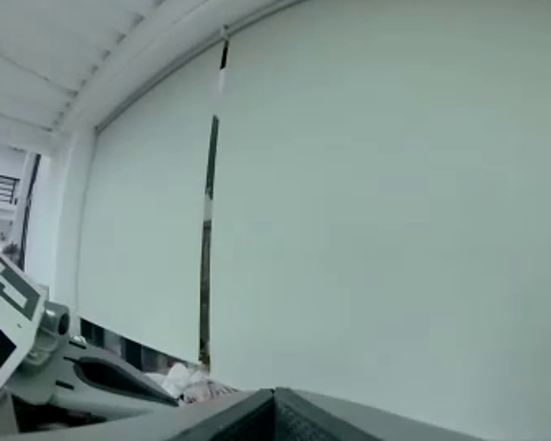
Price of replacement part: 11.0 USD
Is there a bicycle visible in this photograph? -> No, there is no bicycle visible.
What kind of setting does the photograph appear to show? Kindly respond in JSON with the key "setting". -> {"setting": "a covered space with a white ceiling and large pale blinds or panels"}
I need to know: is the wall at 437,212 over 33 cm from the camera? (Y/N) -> Y
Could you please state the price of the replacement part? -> The price of the replacement part is 11.0 USD.
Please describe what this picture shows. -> The picture shows a wide-angle view of large, pale blinds or panels separated by a narrow vertical gap beneath a white ceiling, with grey and white equipment parts along the lower edge.
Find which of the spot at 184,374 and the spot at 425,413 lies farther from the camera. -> the spot at 184,374
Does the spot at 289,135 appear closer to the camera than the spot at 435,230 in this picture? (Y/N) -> N
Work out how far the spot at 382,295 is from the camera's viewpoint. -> 70.1 cm
